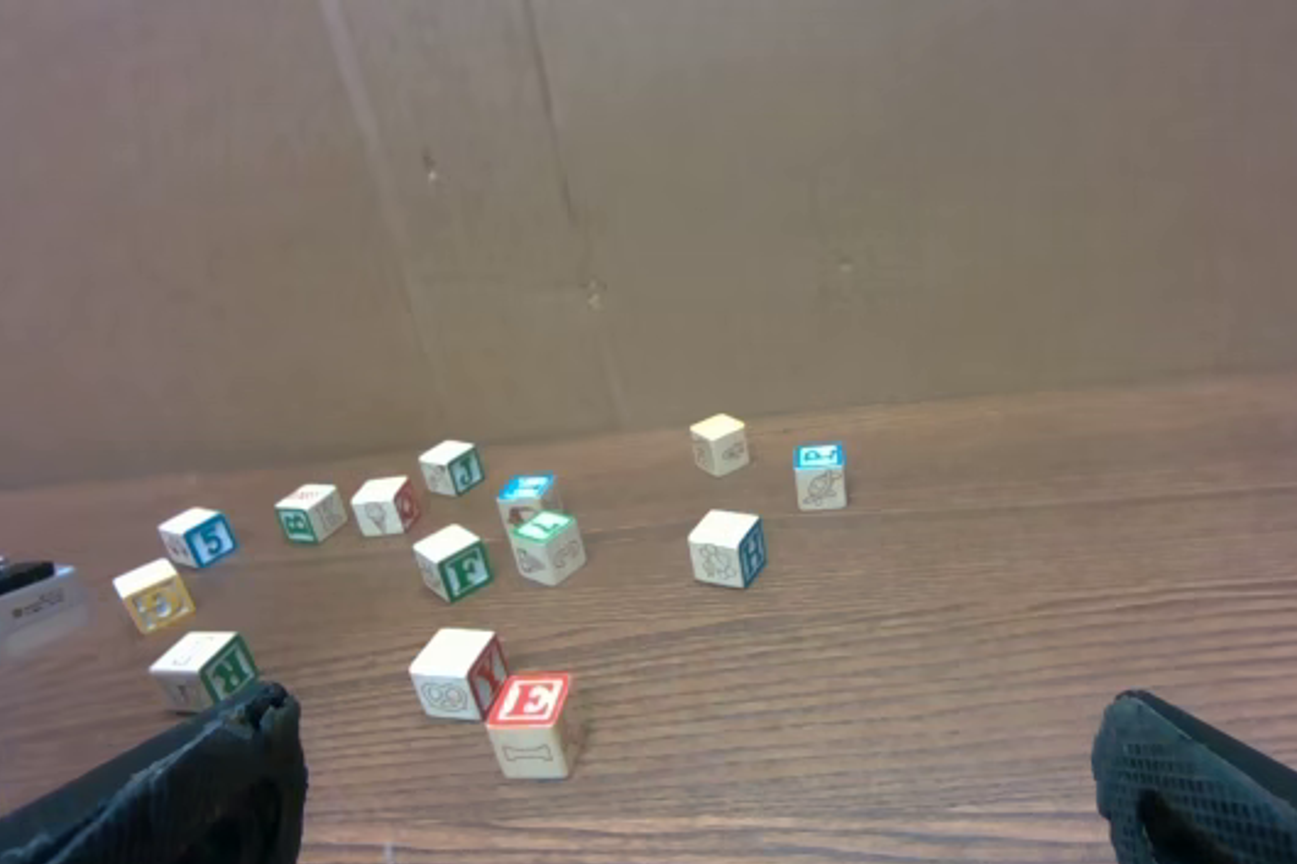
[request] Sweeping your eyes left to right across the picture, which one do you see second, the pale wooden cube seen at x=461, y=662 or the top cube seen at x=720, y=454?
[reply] the top cube
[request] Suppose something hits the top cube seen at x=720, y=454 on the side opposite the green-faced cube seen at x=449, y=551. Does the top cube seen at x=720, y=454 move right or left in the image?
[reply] left
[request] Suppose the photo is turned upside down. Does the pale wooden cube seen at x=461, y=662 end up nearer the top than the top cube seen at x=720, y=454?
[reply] yes
